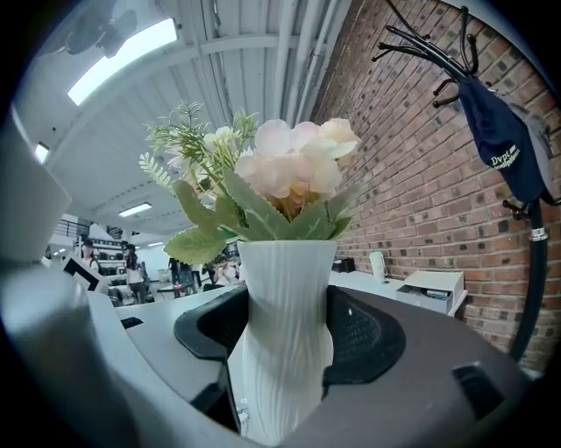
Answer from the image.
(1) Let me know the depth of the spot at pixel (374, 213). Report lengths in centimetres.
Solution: 79.7
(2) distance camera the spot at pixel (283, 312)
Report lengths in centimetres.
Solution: 7.1
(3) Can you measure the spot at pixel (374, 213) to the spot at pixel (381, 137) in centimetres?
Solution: 48.8
